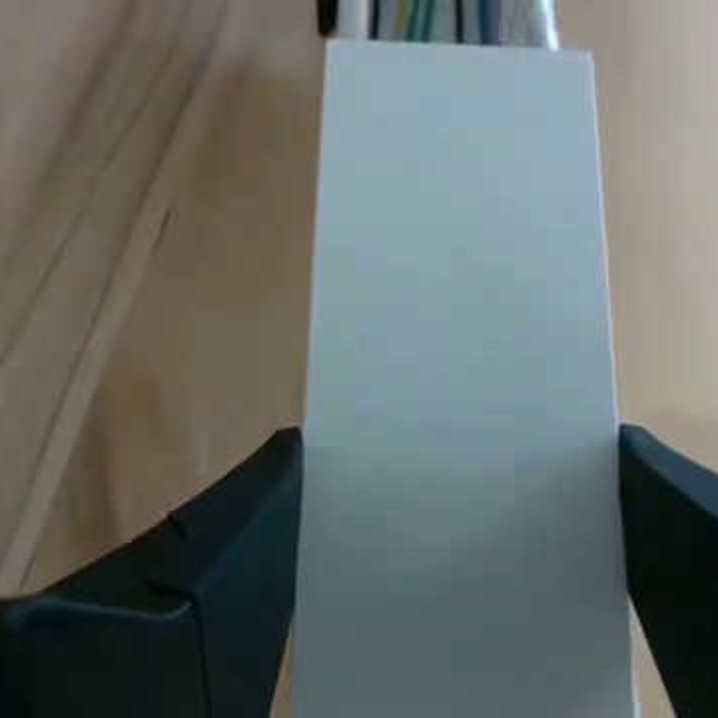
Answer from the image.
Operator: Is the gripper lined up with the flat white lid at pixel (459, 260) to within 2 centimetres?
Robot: No.
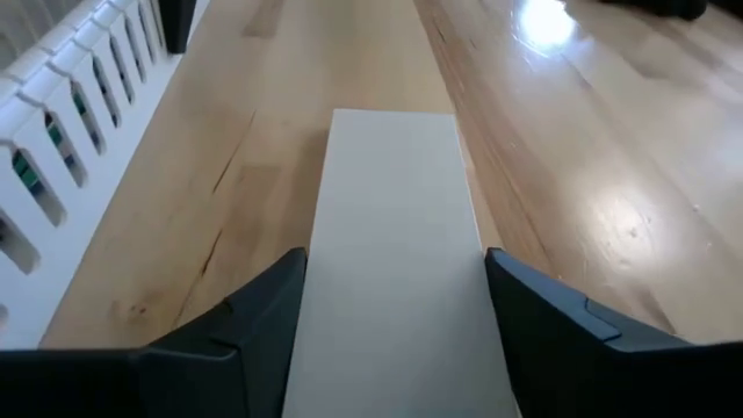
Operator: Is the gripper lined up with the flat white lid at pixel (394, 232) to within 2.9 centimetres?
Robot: Yes.
